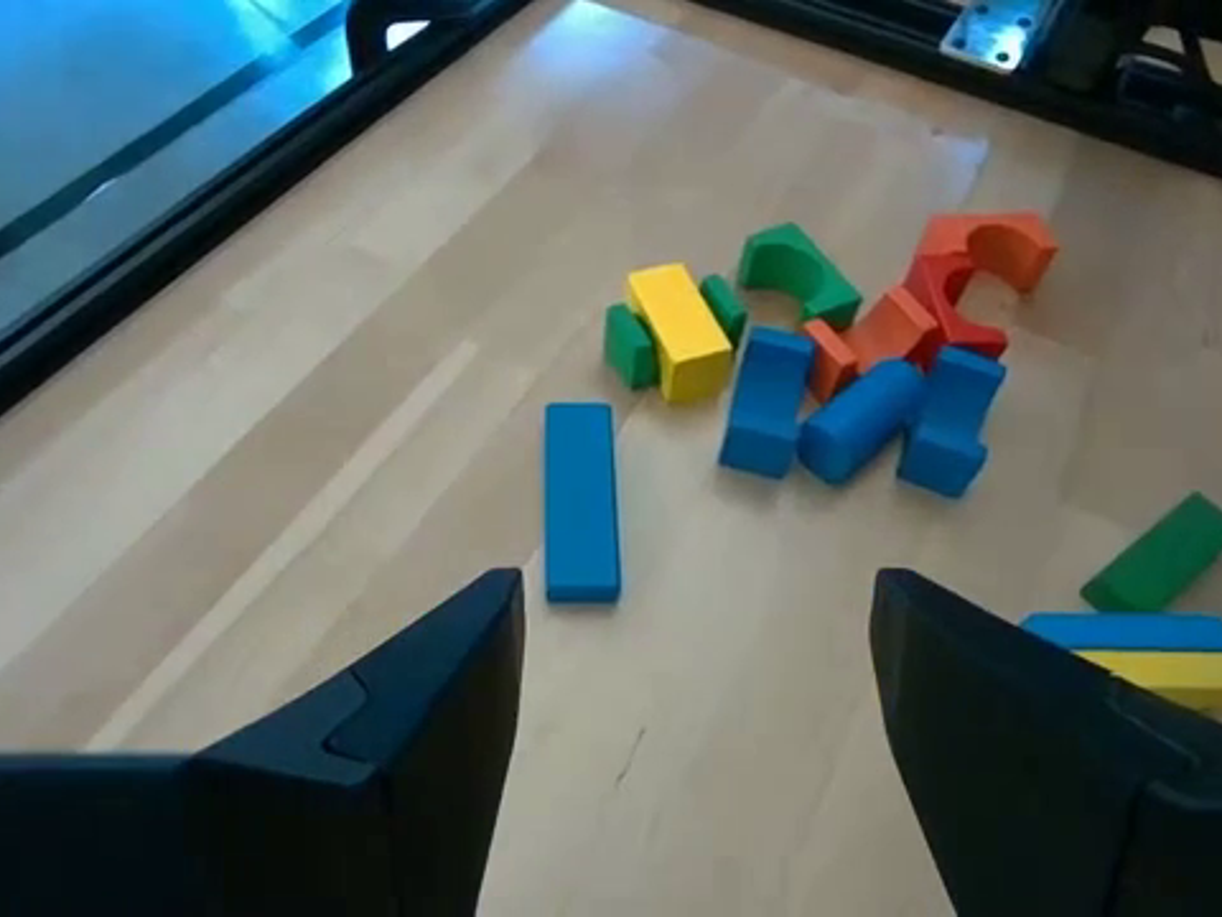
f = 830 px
[request] If the frame were rotated by two half-turns, where would the yellow block seen at (696, 347) sit relative to the green block seen at (1159, 564), right or left?
[reply] left
[request] Viewing this image upside down (turned, not mirrored), which side of the green block seen at (1159, 564) is the yellow block seen at (696, 347) on, right or left?
[reply] right
[request] If you index the photo as a matrix with rows counted from the top, does the green block seen at (1159, 564) sit in a later row than the yellow block seen at (696, 347)?
[reply] yes
